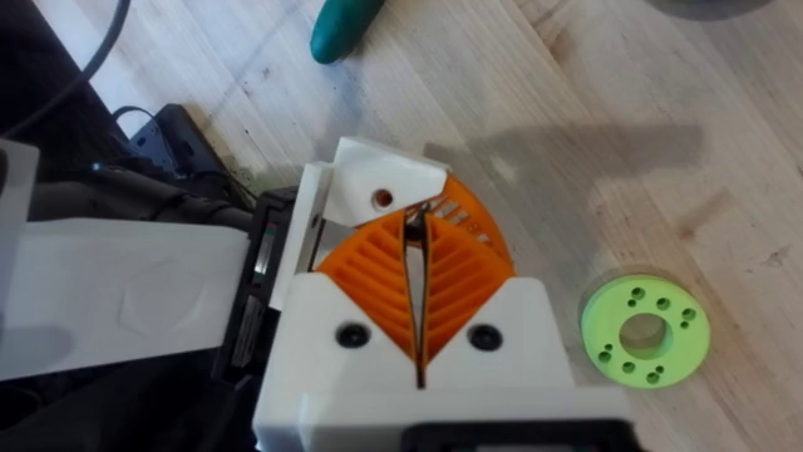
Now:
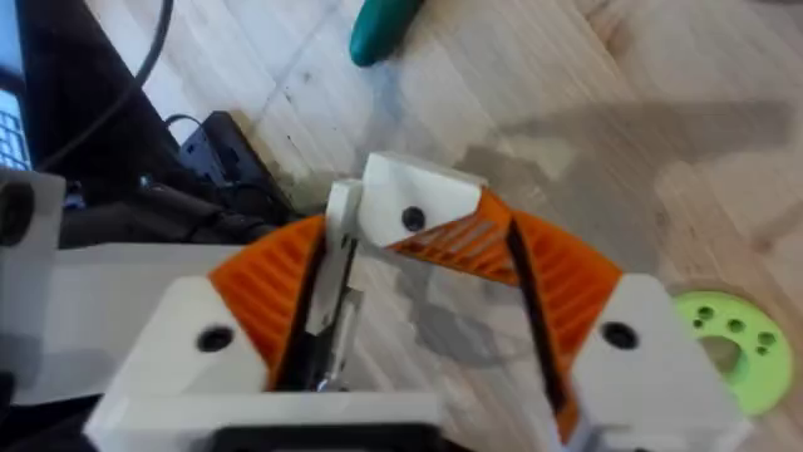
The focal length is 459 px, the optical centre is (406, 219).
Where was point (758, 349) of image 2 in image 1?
[682, 324]
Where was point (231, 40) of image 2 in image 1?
[187, 33]
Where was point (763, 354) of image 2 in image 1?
[685, 328]
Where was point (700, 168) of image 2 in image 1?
[633, 164]
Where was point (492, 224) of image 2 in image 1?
[456, 205]
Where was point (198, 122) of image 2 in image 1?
[150, 114]
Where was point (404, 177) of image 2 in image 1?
[374, 160]
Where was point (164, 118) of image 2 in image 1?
[113, 111]
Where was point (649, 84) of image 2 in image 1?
[588, 87]
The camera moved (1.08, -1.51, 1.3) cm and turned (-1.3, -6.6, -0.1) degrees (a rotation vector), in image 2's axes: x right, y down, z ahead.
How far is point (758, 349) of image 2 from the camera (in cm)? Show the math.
Same point in image 1: (682, 324)
Lens distortion: small
Without the rotation = (682, 324) rotated by (1.3, 6.6, 0.1) degrees = (758, 322)
Disparity in y = 322 - 349 = -27 px
Pixels from centre = 322 - 219 = 103 px
Depth = (focal length * move down - pixels from centre * move ahead) / disparity = (459 * (-1.51) - 103 * 1.3) / (-27) = (-693.09 - 133.9) / (-27) = -826.99 / (-27) = 30.6 cm
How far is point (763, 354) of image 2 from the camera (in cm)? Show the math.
Same point in image 1: (685, 328)
Lens distortion: small
Without the rotation = (685, 328) rotated by (1.3, 6.6, 0.1) degrees = (761, 326)
Disparity in y = 326 - 354 = -28 px
Pixels from centre = 326 - 219 = 107 px
Depth = (focal length * move down - pixels from centre * move ahead) / disparity = (459 * (-1.51) - 107 * 1.3) / (-28) = (-693.09 - 139.1) / (-28) = -832.19 / (-28) = 29.7 cm
